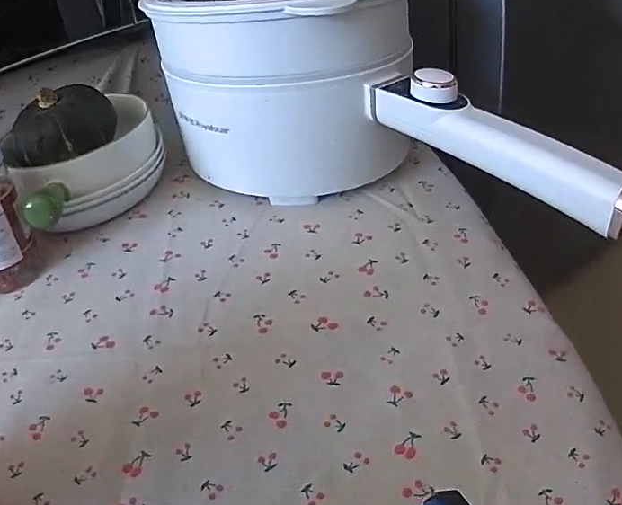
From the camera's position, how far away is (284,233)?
1.463 ft

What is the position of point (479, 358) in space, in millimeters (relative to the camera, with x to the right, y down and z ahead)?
(108, 63, 334)

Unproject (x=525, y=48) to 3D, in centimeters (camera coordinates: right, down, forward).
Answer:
(22.7, -21.2, 51.6)

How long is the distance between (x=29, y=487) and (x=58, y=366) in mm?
95

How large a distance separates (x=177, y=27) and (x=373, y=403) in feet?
0.994

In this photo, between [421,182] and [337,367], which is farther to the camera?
[421,182]

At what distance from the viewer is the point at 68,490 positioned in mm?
263

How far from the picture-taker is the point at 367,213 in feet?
1.514

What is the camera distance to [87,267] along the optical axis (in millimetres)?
422

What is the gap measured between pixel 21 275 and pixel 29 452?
171mm

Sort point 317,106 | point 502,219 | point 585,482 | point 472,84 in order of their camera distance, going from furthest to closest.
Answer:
point 502,219 > point 472,84 > point 317,106 > point 585,482

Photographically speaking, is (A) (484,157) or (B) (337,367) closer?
(B) (337,367)

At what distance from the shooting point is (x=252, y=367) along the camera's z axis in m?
0.336

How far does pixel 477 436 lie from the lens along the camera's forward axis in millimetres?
287

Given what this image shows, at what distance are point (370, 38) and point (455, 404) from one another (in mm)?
263

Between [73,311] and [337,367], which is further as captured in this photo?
[73,311]

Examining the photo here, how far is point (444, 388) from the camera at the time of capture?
1.036 ft

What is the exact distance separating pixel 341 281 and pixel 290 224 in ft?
0.269

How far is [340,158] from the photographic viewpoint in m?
0.445

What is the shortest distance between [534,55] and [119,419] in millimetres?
520

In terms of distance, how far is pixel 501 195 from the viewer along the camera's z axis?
2.028ft

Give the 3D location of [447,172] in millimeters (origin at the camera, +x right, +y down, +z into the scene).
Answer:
(130, -77, 510)

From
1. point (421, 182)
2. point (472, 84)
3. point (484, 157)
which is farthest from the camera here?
point (472, 84)
